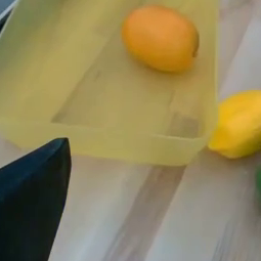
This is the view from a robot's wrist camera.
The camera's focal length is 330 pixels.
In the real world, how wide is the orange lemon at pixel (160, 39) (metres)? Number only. 0.074
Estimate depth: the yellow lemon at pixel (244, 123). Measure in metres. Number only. 0.254
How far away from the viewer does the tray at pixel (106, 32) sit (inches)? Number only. 14.7
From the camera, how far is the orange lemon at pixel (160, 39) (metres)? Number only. 0.300
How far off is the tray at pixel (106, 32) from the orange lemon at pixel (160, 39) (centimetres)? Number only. 9.6
